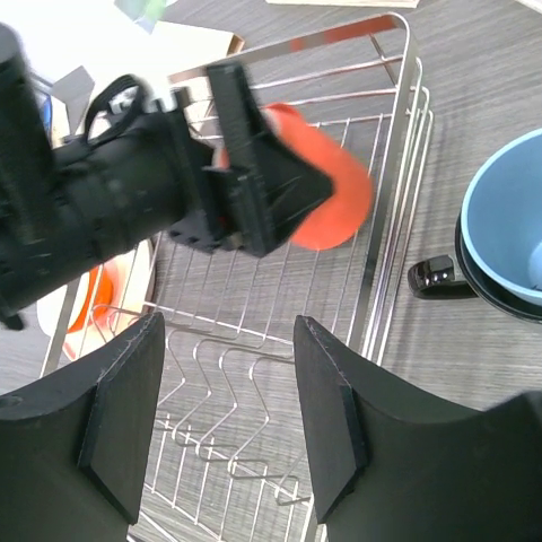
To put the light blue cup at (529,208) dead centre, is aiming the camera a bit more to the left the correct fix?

no

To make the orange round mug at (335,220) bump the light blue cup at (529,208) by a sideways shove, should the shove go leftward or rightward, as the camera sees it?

rightward

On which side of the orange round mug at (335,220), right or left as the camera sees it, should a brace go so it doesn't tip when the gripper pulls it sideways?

left

